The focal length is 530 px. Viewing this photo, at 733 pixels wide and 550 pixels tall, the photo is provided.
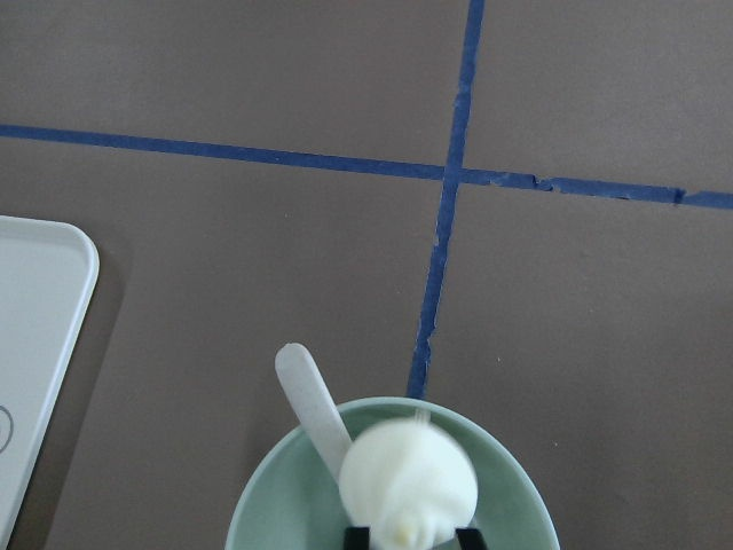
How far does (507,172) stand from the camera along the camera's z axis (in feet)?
1.046

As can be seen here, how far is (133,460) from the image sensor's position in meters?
0.301

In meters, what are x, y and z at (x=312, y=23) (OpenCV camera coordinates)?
(-0.040, -0.179, 0.379)

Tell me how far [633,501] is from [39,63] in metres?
0.499

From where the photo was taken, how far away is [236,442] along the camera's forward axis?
11.64 inches

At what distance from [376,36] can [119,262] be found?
9.06 inches

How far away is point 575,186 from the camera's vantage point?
30.9 centimetres

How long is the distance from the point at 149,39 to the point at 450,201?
266 millimetres

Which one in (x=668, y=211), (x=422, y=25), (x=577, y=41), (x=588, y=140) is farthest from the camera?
(x=422, y=25)

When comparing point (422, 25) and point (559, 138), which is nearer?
point (559, 138)

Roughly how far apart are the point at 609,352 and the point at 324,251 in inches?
6.65

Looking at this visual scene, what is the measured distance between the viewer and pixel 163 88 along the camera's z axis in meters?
0.383

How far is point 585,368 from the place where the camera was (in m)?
0.278

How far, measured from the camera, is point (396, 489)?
18.9cm

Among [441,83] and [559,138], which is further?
[441,83]

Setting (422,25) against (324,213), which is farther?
(422,25)

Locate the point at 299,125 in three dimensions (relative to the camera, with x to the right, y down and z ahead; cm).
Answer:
(-4.6, -9.9, 35.4)

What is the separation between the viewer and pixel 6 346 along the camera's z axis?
335mm

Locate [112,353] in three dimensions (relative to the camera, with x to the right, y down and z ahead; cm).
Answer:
(-15.6, 4.9, 32.4)

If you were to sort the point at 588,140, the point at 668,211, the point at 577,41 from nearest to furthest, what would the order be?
the point at 668,211
the point at 588,140
the point at 577,41

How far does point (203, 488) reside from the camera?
291 mm

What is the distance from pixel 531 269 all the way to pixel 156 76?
0.981 ft

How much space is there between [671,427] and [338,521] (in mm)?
173
